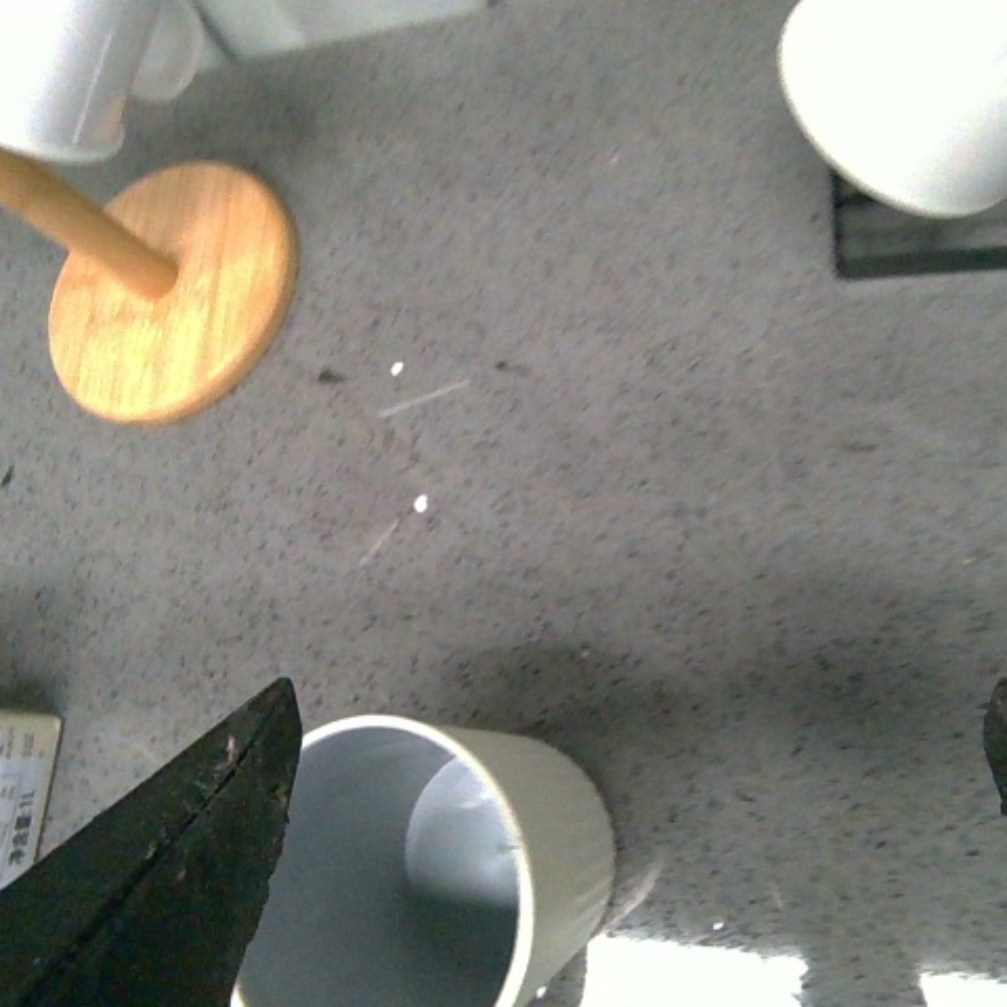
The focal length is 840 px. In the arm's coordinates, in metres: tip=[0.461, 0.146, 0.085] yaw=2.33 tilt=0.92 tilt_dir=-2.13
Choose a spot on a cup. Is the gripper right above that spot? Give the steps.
Cup: at (441, 880)
Where the gripper would land: (759, 779)
Gap right in the image ~ -0.105 m
Gap up in the image ~ -0.032 m
Image right, in the arm's axes = (cos(yaw), sin(yaw)) = (cos(2.33), sin(2.33)) = (-0.688, 0.725)
Image up, in the arm's axes = (-sin(yaw), cos(yaw)) = (-0.725, -0.688)
Move = gap right * image right + gap up * image up = -0.105 * (-0.688, 0.725) + (-0.032) * (-0.725, -0.688) = (0.095, -0.054) m
New position = tip + move = (0.461, 0.146) + (0.095, -0.054) = (0.556, 0.092) m
Distance to move = sqrt(0.095**2 + (-0.054)**2) = 0.109 m
Lined up (within 0.02 m)? 0.109 >= 0.02, so no
